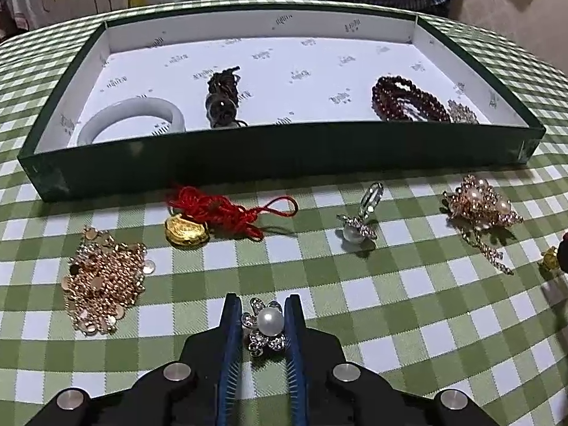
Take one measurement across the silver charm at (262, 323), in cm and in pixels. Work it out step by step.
True size ≈ 2.1 cm
Edges: (258, 298), (268, 351)
Size in the image = sqrt((268 - 258)^2 + (351 - 298)^2) = 54 px
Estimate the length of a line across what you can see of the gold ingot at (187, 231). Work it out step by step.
True size ≈ 2.0 cm
Edges: (165, 231), (208, 231)
Size in the image = 208 - 165 = 43 px
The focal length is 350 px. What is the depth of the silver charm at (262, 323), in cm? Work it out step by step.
Distance = focal length * true size / size in the image = 350 * 2.1 / 54 = 13.6 cm
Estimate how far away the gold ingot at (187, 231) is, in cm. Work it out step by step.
Distance = focal length * true size / size in the image = 350 * 2.0 / 43 = 16.3 cm
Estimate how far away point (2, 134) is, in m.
0.219
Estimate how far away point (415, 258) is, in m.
0.158
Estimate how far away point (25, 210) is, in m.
0.169
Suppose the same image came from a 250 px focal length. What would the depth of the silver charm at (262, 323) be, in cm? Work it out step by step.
Distance = focal length * true size / size in the image = 250 * 2.1 / 54 = 9.7 cm
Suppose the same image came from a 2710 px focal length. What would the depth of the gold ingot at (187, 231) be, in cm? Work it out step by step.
Distance = focal length * true size / size in the image = 2710 * 2.0 / 43 = 126.0 cm
